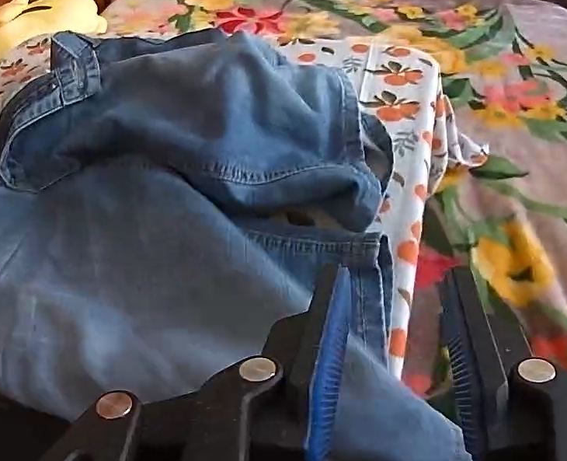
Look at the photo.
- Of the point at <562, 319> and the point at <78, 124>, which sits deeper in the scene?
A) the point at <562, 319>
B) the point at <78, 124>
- A
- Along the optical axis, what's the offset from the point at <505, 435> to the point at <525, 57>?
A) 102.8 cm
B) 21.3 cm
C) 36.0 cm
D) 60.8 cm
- A
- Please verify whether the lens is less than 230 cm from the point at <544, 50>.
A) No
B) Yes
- B
